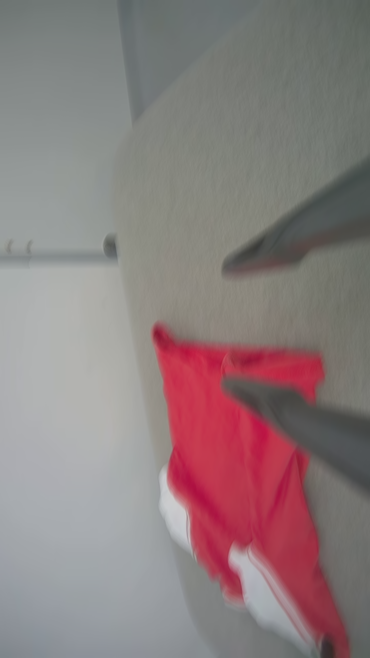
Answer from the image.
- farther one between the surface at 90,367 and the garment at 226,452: the surface at 90,367
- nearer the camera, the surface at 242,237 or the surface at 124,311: the surface at 242,237
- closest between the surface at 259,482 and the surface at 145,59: the surface at 259,482
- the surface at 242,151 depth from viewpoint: 25.4 centimetres
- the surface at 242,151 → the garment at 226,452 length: 34.8 centimetres
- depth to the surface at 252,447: 27.8 centimetres
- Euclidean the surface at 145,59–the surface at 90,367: 100.9 centimetres
